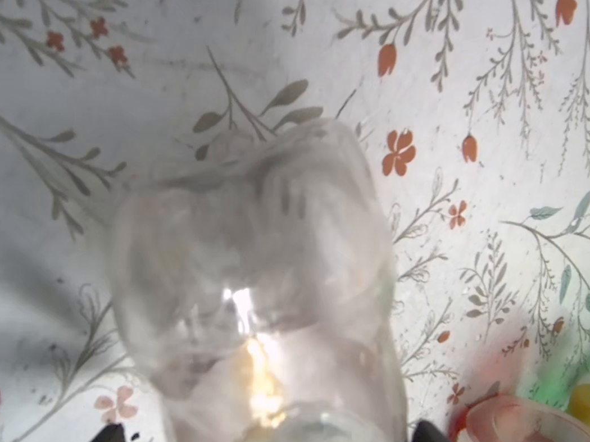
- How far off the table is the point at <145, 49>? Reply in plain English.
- Its height is 0.0cm.
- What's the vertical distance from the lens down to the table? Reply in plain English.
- It's 10.7cm up.
